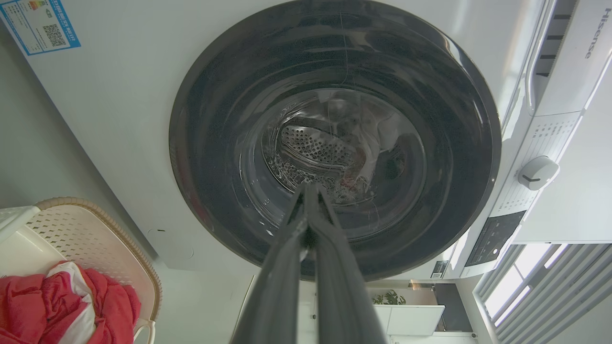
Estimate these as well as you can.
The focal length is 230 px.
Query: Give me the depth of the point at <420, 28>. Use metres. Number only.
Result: 0.245
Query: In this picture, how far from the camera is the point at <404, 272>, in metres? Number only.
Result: 0.458
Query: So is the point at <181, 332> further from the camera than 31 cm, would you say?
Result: yes
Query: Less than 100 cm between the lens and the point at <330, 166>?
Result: yes
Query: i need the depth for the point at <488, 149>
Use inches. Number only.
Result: 11.8
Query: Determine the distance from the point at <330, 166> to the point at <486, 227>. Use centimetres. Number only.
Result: 30.3
